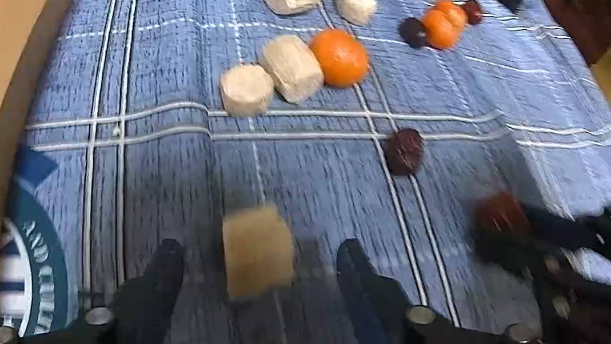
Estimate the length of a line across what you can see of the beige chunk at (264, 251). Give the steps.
Physical size ≈ 2.6 cm
Endpoints: (223, 255), (295, 248)
Size in pixels = √((295 − 223)² + (255 − 248)²) = 72 px
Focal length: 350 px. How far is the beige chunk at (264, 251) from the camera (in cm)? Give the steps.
Depth = focal length × physical size / size in pixels = 350 × 2.6 / 72 = 12.6 cm
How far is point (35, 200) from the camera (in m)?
0.139
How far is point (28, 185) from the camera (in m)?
0.142
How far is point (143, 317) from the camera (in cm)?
7.7
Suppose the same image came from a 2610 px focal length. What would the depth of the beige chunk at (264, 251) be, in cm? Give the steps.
Depth = focal length × physical size / size in pixels = 2610 × 2.6 / 72 = 94.2 cm
